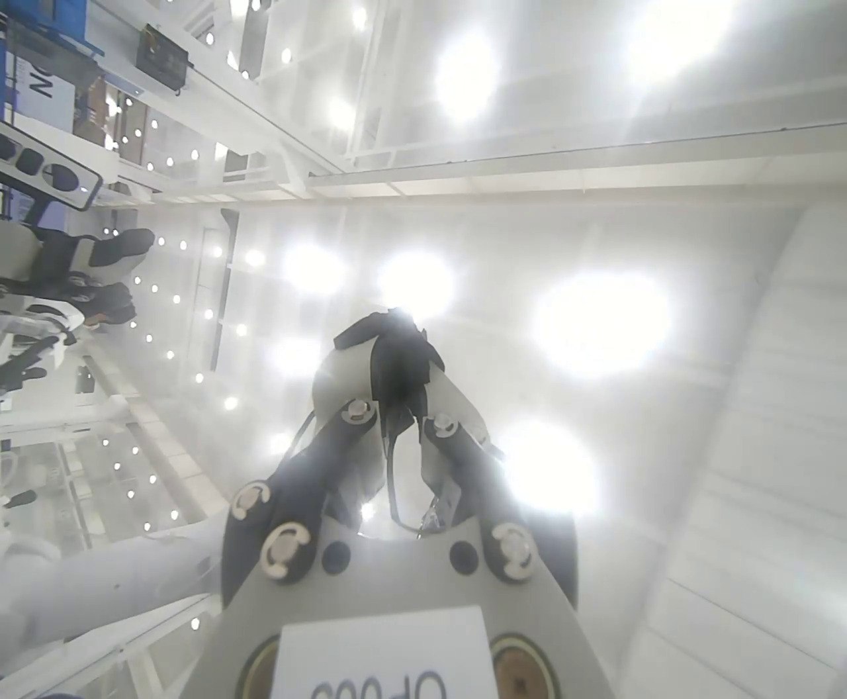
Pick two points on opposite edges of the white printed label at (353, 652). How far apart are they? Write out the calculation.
True span ~ 3.5 cm
Edge pixels: (278, 652), (490, 652)
Span in pixels = 490 - 278 = 212 px
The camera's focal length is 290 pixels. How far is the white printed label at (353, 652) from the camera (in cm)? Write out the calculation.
Distance from the camera = focal length * true span / span in pixels = 290 * 3.5 / 212 = 4.8 cm
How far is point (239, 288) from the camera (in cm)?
597.8
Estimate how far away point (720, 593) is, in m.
3.149
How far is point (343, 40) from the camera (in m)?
4.810
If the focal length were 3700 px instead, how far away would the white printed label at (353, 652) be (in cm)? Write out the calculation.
Distance from the camera = focal length * true span / span in pixels = 3700 * 3.5 / 212 = 61.1 cm
